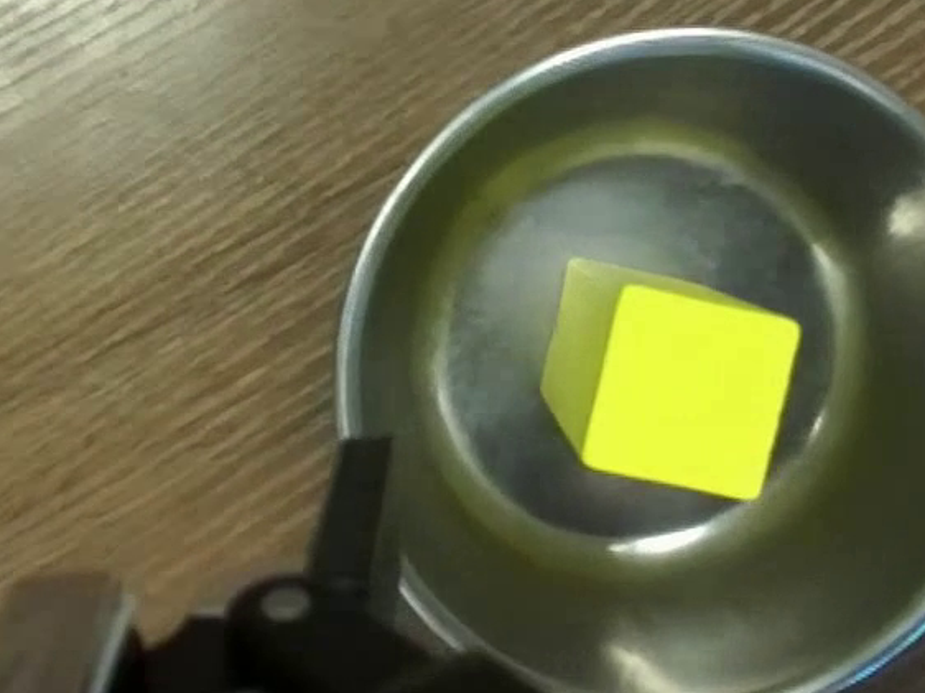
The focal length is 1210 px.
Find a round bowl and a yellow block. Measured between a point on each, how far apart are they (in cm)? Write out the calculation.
Round bowl: pixel (692, 155), depth ≈ 24.7 cm
Yellow block: pixel (670, 358), depth ≈ 19.2 cm
Offset in the image plane ≈ 4.3 cm
Depth offset = 24.7 - 19.2 = 5.5 cm
Total distance = sqrt(offset in the image plane^2 + depth offset^2) = sqrt(4.3^2 + 5.5^2) = 7.0 cm
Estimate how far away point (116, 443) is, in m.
0.258
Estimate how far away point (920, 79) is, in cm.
25.9
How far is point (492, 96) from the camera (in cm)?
20.3
